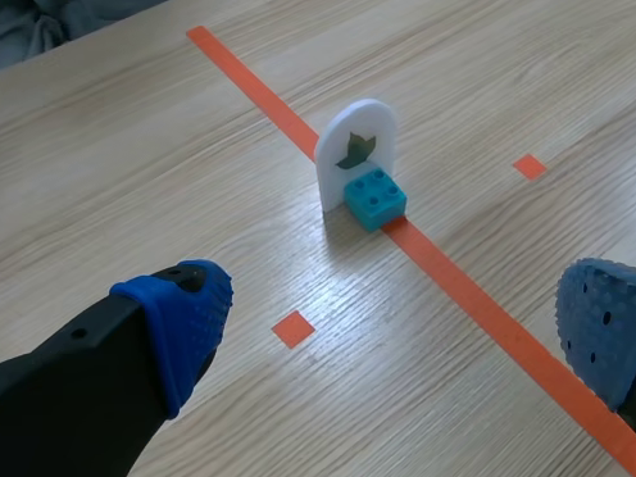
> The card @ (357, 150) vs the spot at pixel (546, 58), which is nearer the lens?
The card @ (357, 150).
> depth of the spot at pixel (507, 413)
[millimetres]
Approx. 275 millimetres.
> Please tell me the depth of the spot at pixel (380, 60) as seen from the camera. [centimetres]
Approx. 46.4 centimetres.
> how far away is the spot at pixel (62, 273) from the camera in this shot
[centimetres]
Approx. 36.1 centimetres.
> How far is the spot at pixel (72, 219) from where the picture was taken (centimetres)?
Approx. 38.8 centimetres.
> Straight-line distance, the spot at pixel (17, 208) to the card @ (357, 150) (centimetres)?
Approx. 26.6 centimetres.
